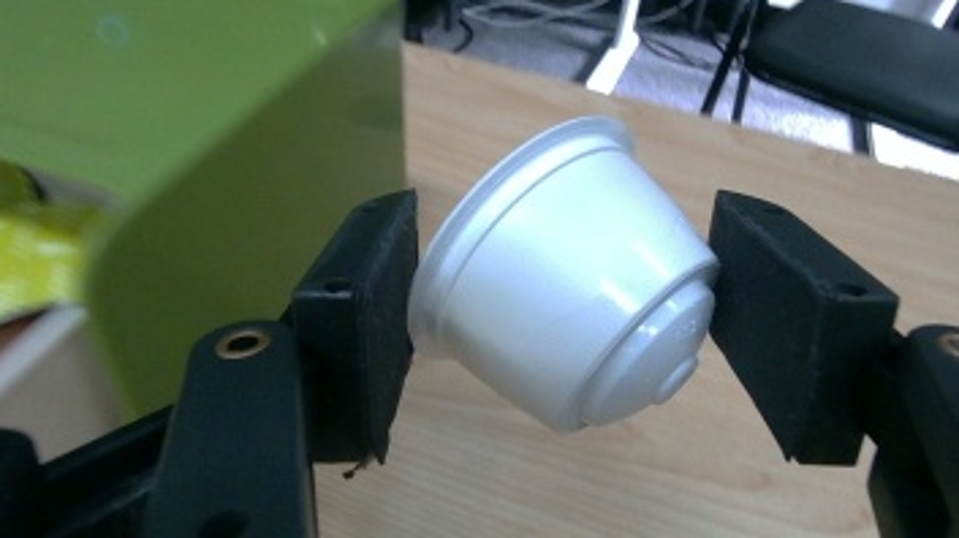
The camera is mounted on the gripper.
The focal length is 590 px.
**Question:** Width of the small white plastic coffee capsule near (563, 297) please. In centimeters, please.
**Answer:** Roughly 3.8 centimeters

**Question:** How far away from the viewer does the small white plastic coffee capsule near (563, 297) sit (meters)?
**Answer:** Roughly 0.077 meters

